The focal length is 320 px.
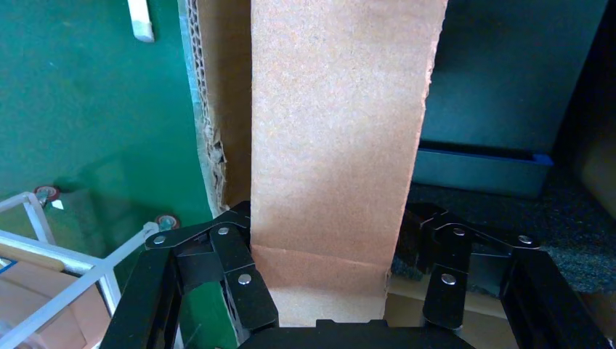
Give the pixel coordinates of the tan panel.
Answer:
(334, 145)

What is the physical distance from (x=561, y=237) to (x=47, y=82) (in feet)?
4.937

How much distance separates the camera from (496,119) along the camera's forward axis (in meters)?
0.348

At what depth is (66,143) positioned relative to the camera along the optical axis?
1.284 m

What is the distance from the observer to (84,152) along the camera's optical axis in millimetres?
1277

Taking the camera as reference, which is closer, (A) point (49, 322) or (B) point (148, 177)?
(A) point (49, 322)

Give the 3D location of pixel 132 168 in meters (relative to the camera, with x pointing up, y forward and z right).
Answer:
(0.040, 1.235, -0.692)

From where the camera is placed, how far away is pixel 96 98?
110.5 centimetres

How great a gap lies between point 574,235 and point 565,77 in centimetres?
15.9

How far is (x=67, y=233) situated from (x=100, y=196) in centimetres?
47.2

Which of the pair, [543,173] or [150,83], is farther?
[150,83]

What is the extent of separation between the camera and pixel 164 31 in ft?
2.904

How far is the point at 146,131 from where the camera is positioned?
1115 mm

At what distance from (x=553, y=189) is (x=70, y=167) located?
1.657 m

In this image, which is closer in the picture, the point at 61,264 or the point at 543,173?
the point at 543,173

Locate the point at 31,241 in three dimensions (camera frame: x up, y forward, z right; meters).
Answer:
(-0.218, 1.090, -0.964)

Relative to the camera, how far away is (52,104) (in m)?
1.191

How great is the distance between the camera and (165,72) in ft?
3.142
